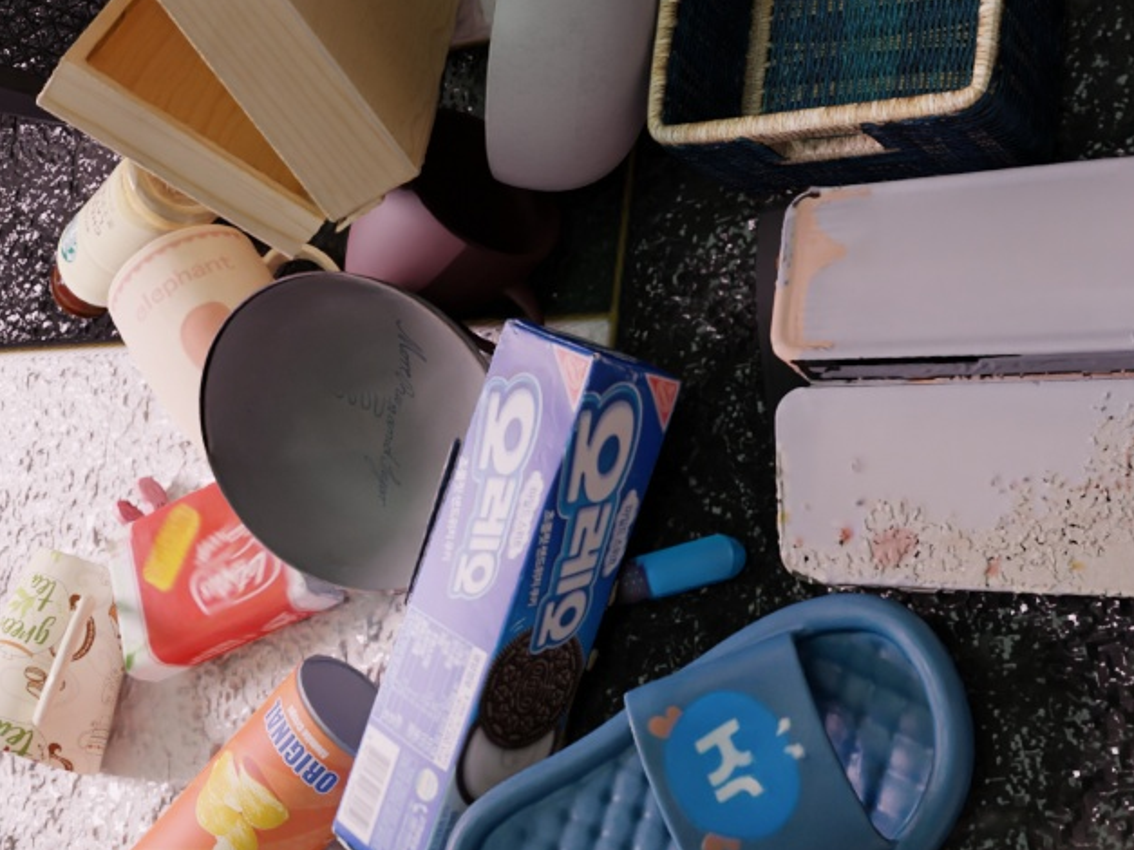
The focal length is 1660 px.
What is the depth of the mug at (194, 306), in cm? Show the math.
Endpoints: (316, 248), (178, 426)
Real size ≈ 11.2 cm
Size in the image = √((316 - 178)² + (426 - 248)²) = 225 px
Distance from the camera = focal length × real size / size in the image = 1660 × 11.2 / 225 = 82.6 cm
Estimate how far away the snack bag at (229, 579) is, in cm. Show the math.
Endpoints: (113, 594), (346, 594)
Real size ≈ 11.2 cm
Size in the image = 346 - 113 = 233 px
Distance from the camera = focal length × real size / size in the image = 1660 × 11.2 / 233 = 79.8 cm
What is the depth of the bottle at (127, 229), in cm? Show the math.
Endpoints: (170, 186), (66, 312)
Real size ≈ 8.7 cm
Size in the image = √((170 - 66)² + (312 - 186)²) = 163 px
Distance from the camera = focal length × real size / size in the image = 1660 × 8.7 / 163 = 88.6 cm
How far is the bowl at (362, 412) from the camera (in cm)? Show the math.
Endpoints: (391, 285), (289, 566)
Real size ≈ 13.4 cm
Size in the image = √((391 - 289)² + (566 - 285)²) = 299 px
Distance from the camera = focal length × real size / size in the image = 1660 × 13.4 / 299 = 74.4 cm
